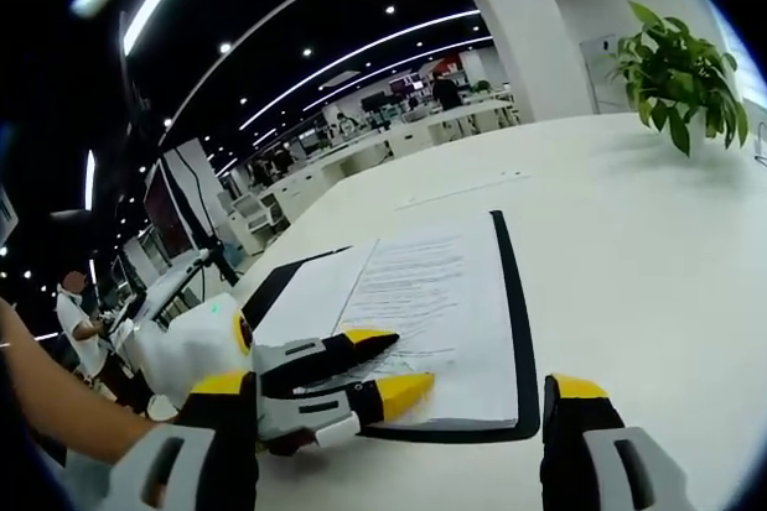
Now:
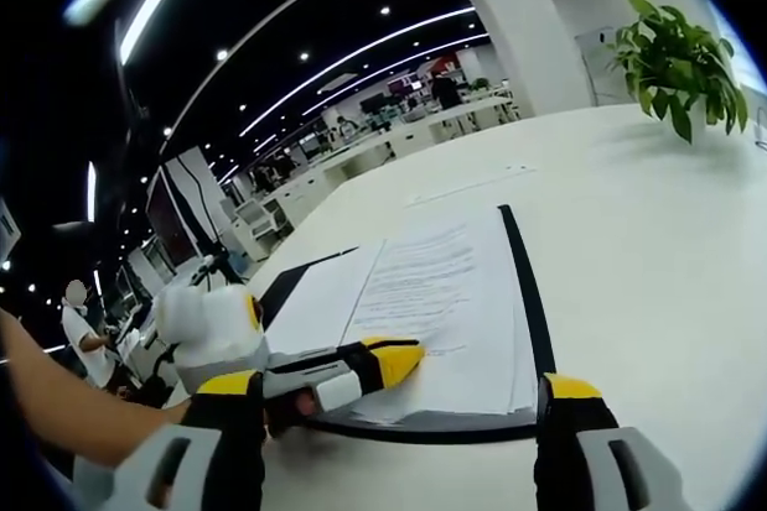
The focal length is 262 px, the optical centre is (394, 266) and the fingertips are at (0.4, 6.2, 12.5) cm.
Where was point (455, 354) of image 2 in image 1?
[442, 356]
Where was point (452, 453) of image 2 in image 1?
[447, 452]
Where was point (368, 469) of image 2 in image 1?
[363, 465]
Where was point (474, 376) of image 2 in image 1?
[460, 378]
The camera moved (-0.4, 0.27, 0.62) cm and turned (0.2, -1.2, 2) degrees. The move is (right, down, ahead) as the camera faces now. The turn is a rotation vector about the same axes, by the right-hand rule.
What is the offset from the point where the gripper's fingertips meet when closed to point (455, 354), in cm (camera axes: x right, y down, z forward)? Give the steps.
In image 1: (442, 356)
Lens distortion: small
Corrected for the turn = (442, 356) rotated by (-0.2, 1.2, -2) degrees = (451, 356)
Parallax in x = 451 − 455 = -4 px, too small to triangulate
Depth ≈ 19.3 cm
Right of the camera ≈ 4.8 cm
Down from the camera ≈ 6.9 cm
From the fingertips = (right, down, depth) − fingertips = (4.8, 6.9, 19.3) − (0.4, 6.2, 12.5) = (4.4, 0.7, 6.8) cm
Between the fingers? no
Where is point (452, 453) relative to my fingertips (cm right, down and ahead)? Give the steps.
In image 1: (447, 452)
Lens distortion: too large to triangulate
Depth ≈ 13.8 cm
Right of the camera ≈ 3.9 cm
Down from the camera ≈ 12.4 cm
From the fingertips = (right, down, depth) − fingertips = (3.9, 12.4, 13.8) − (0.4, 6.2, 12.5) = (3.5, 6.2, 1.3) cm
Between the fingers? no
